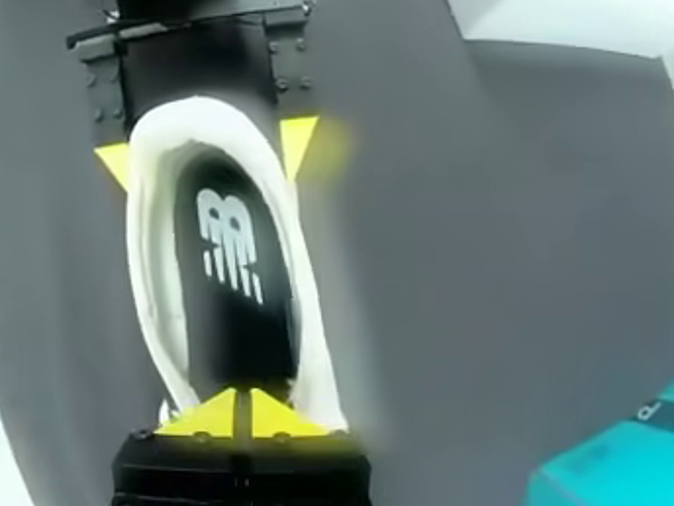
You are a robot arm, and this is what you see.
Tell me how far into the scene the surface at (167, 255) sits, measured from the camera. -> 19.8 cm
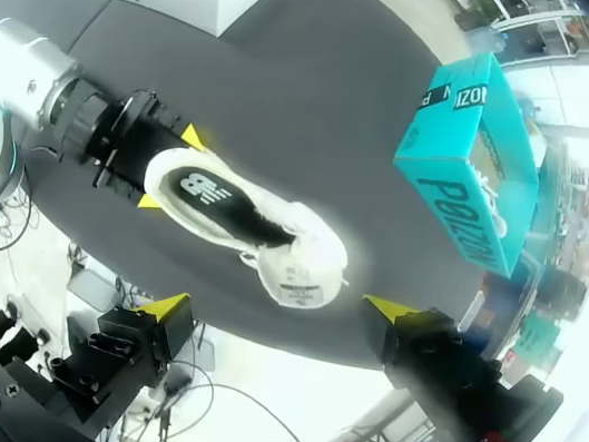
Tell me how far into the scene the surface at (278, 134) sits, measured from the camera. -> 31.5 cm
